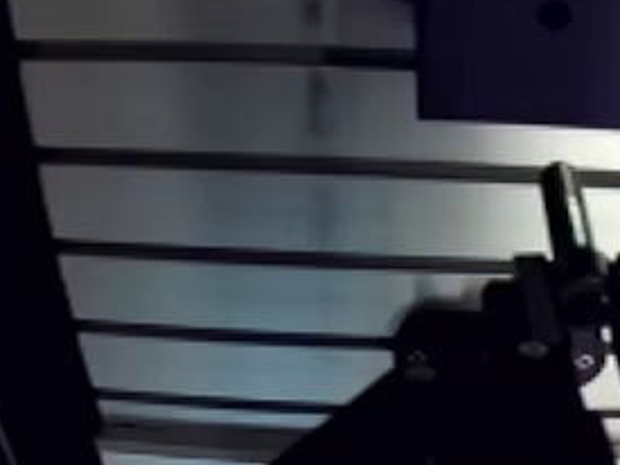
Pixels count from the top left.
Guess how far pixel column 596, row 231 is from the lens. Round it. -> 37cm
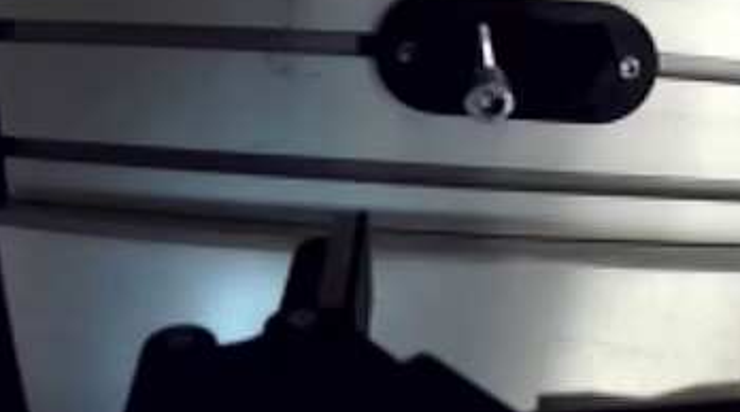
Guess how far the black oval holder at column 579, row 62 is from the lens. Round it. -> 28cm
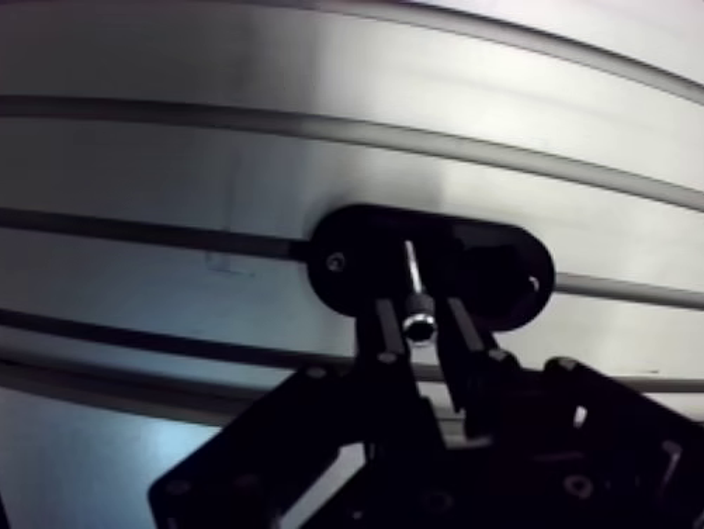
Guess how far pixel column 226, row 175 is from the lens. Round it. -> 21cm
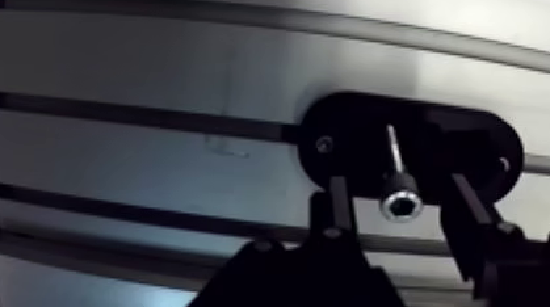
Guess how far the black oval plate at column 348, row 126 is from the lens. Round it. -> 21cm
